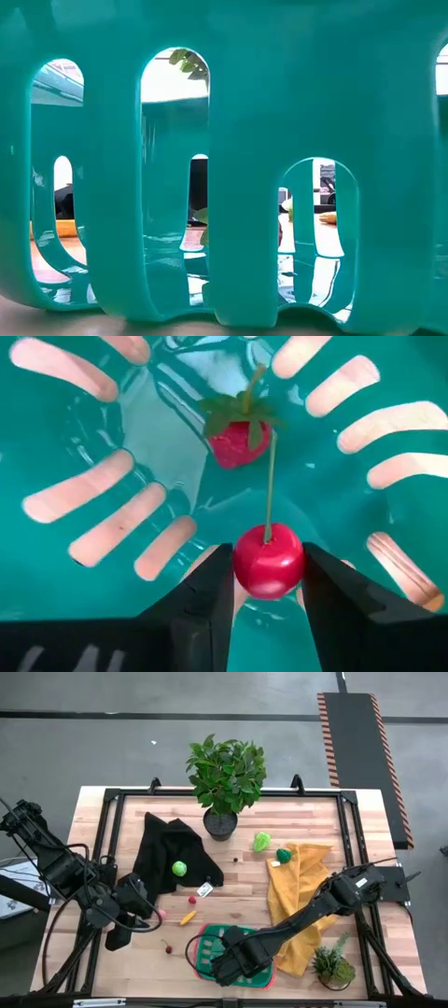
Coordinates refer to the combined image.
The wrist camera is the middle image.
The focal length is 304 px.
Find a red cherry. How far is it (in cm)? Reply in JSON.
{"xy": [268, 559], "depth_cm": 9.2}
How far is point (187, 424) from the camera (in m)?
0.166
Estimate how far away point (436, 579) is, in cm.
14.2
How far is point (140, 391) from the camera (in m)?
0.162
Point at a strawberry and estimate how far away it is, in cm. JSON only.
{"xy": [238, 439], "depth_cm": 14.1}
